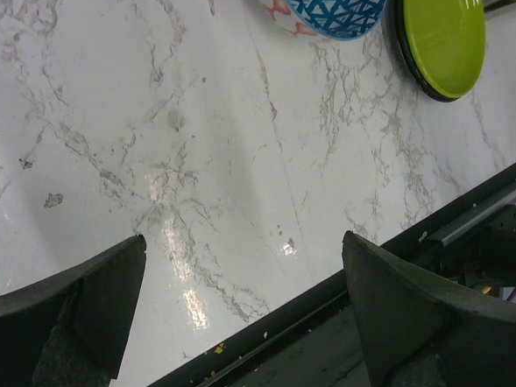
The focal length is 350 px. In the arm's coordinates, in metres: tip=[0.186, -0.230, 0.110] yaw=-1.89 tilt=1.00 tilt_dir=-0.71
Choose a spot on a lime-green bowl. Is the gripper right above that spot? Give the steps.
Lime-green bowl: at (445, 19)
Where the gripper would land: (168, 229)
Gap right in the image: about 0.303 m
Gap up in the image: about 0.220 m
Image right, in the arm's axes = (cos(yaw), sin(yaw)) = (cos(-1.89), sin(-1.89)) = (-0.314, -0.949)
Image up, in the arm's axes = (-sin(yaw), cos(yaw)) = (0.949, -0.314)
Move = gap right * image right + gap up * image up = 0.303 * (-0.314, -0.949) + 0.220 * (0.949, -0.314) = (0.114, -0.357) m
Target = tip + move = (0.186, -0.230) + (0.114, -0.357) = (0.300, -0.587) m
Length of the move = sqrt(0.114^2 + (-0.357)^2) = 0.375 m
Lined up (within 0.02 m)? 0.375 >= 0.02, so no
